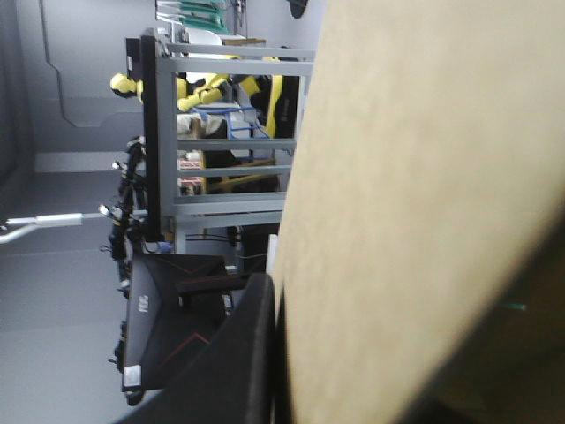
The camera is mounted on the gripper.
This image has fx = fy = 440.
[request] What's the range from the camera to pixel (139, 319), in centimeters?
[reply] 173
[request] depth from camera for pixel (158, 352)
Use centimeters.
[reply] 161
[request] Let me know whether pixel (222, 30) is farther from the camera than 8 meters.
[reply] no
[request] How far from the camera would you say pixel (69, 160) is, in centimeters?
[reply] 680
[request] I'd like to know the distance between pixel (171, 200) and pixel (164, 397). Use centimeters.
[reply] 218
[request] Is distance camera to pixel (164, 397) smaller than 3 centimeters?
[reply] no
